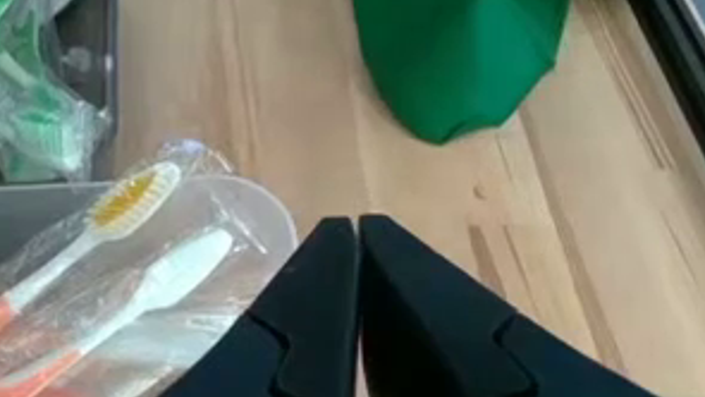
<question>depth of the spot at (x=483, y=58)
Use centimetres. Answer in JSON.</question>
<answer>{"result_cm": 39.1}</answer>
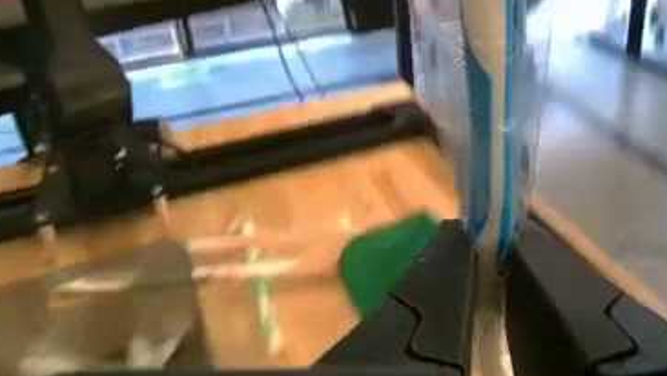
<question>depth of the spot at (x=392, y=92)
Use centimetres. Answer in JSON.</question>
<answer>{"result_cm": 85.8}</answer>
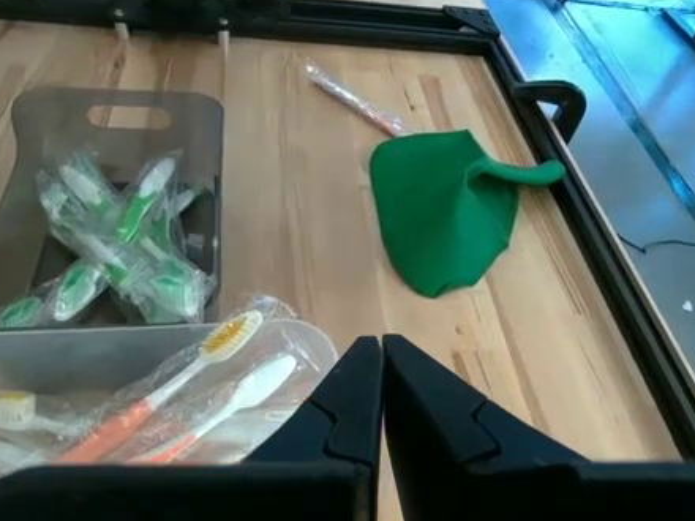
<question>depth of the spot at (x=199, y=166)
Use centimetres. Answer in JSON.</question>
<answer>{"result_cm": 39.1}</answer>
